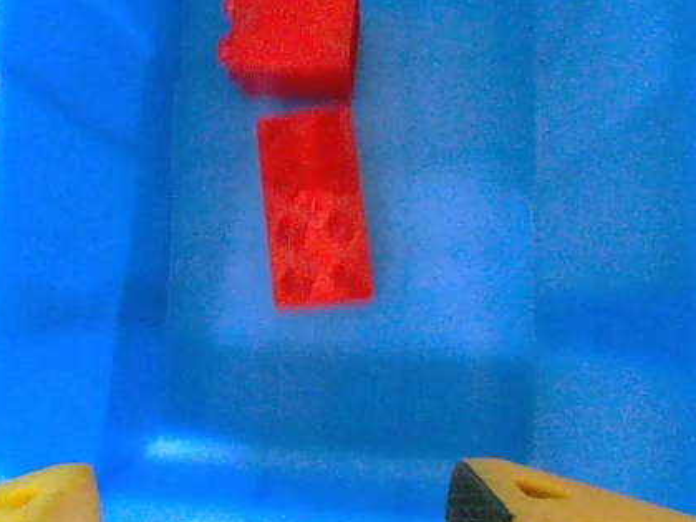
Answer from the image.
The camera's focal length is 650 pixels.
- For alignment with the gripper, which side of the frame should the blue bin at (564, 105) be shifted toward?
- Left.
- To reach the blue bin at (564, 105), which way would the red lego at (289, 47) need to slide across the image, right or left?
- Right.
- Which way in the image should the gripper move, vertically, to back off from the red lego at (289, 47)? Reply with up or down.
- Down.
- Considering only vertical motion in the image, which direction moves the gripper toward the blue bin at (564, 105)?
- Up.
